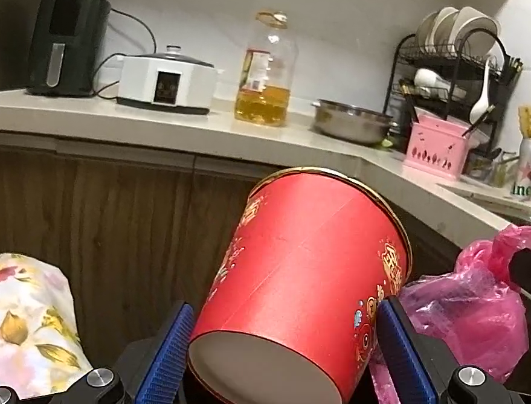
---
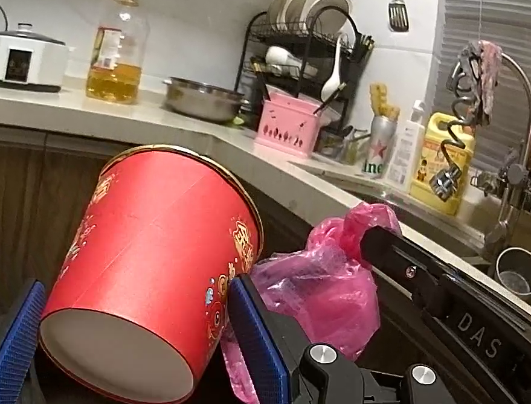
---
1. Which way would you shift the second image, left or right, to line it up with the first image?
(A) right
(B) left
A
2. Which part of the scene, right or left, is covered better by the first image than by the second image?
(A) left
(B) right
A
